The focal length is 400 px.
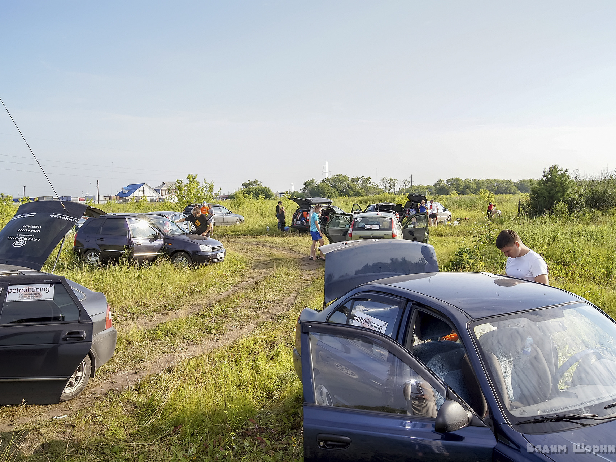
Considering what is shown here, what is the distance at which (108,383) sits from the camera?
16.4ft

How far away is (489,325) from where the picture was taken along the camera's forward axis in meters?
2.47

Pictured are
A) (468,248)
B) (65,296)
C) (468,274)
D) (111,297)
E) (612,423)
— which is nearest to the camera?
(612,423)

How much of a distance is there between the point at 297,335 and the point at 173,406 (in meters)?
1.48

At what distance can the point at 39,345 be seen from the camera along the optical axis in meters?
4.02

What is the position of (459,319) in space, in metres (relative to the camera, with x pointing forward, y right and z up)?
(2.45, 0.92, -0.54)

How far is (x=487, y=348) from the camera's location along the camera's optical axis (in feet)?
7.78

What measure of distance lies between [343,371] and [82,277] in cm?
861

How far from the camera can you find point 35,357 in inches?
156

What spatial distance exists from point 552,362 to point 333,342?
1308 mm

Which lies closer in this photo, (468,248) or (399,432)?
(399,432)

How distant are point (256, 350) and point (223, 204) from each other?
33.4 meters

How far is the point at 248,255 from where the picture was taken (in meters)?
14.6

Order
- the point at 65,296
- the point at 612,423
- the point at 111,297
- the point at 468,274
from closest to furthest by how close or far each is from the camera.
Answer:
the point at 612,423 → the point at 468,274 → the point at 65,296 → the point at 111,297

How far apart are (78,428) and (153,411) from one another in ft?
2.29

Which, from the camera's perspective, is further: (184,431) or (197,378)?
(197,378)

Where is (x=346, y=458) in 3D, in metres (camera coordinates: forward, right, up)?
(2.21, 0.21, -1.25)

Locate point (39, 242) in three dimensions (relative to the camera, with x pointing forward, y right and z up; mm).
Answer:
(5593, -3787, -166)

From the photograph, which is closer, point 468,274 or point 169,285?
point 468,274

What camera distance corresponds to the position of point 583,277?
885 centimetres

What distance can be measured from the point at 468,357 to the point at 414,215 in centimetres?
1043

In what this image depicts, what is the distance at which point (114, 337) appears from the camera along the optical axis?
5080 mm

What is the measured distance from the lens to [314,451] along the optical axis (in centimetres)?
226
